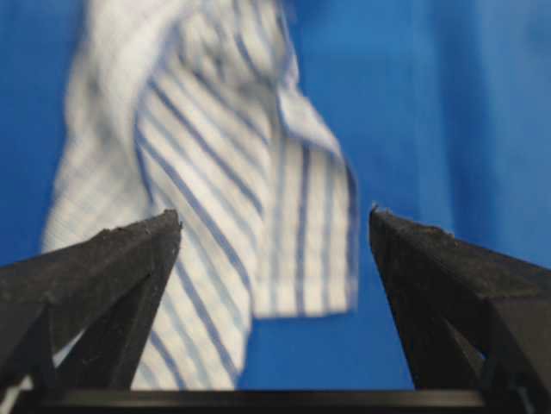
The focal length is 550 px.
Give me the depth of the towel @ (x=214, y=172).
I'd say 0.30m.

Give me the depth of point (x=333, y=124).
I'd say 0.33m.

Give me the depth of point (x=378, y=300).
I'd say 0.29m.

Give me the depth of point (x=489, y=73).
I'd say 0.34m.

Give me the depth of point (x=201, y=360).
I'd say 0.27m.

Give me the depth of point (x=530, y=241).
I'd say 0.30m.

